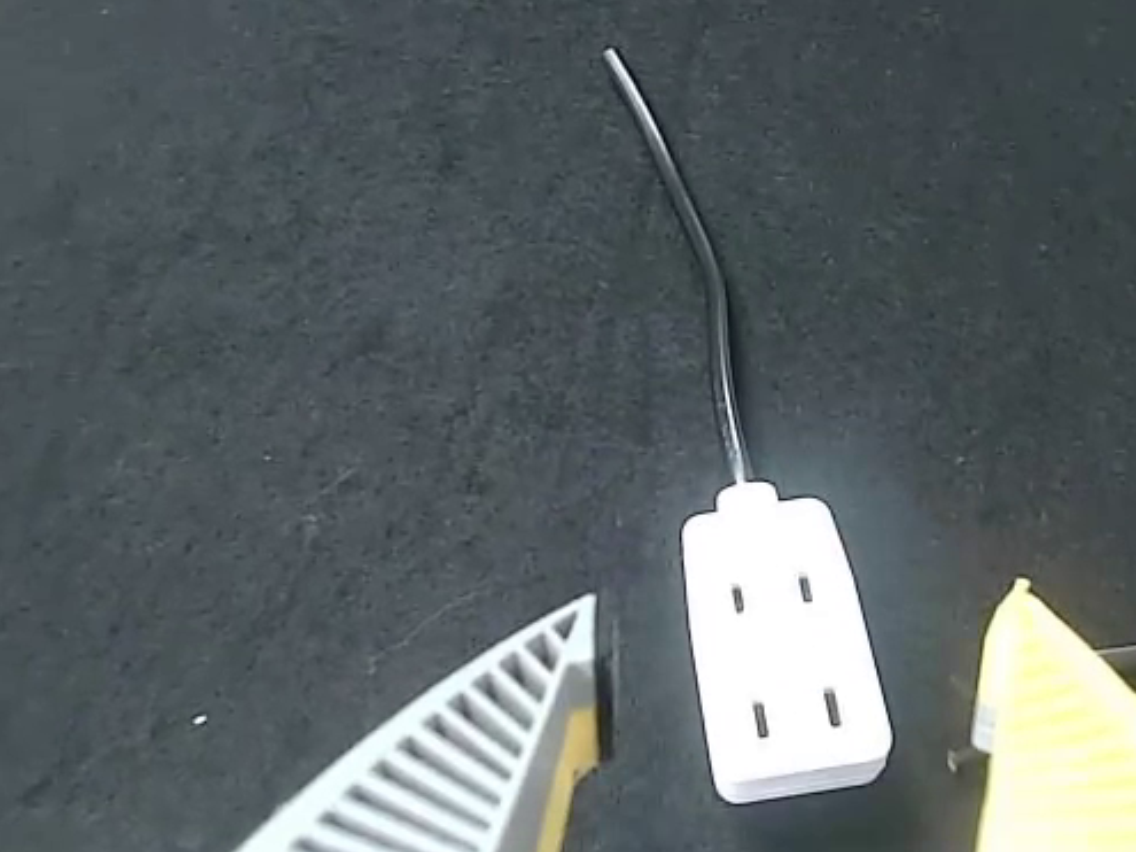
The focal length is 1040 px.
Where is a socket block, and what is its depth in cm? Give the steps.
Location: (786, 657)
Edges: (758, 482), (807, 793)
Apparent size = sqrt((807 - 758)^2 + (793 - 482)^2) = 315 px
Real size: about 5.6 cm
Depth = focal length * real size / apparent size = 1040 * 5.6 / 315 = 18.5 cm
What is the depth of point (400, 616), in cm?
19.7
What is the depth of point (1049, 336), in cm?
22.1
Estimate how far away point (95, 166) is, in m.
0.253
